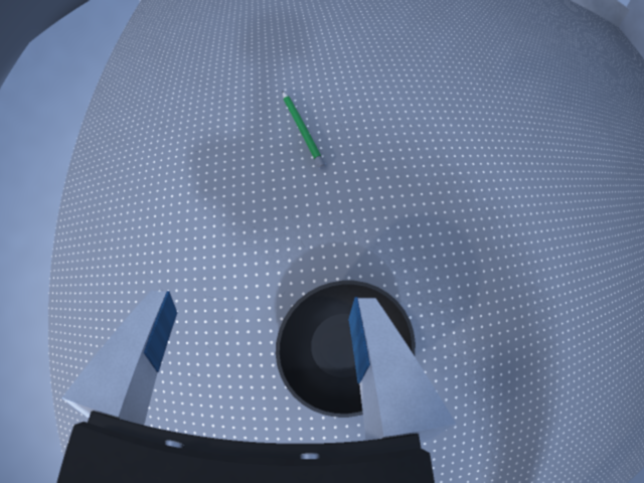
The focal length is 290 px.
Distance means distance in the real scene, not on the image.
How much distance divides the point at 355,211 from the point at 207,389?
0.221 meters

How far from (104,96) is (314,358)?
0.510 m

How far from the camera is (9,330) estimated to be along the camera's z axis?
97.9cm

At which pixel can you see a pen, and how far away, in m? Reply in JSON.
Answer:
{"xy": [304, 132], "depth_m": 0.287}

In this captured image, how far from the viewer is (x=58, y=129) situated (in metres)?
1.364

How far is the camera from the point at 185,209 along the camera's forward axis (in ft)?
0.908

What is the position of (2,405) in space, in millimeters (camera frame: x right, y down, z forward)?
(-2175, 1193, 826)

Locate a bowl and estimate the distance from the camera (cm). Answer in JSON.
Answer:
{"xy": [328, 346], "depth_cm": 23.6}

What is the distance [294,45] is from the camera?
33.8 cm

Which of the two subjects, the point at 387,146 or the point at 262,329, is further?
the point at 387,146

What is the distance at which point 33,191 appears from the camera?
123.2 centimetres

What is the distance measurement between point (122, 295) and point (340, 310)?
0.231 meters

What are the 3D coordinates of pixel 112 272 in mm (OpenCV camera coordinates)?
(-234, 35, 260)

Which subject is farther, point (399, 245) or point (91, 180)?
point (91, 180)

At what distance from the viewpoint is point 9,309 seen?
1016 mm

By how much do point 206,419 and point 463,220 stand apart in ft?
1.039

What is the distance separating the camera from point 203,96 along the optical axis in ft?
1.045

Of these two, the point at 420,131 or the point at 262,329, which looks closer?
the point at 262,329

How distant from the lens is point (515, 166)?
0.282m
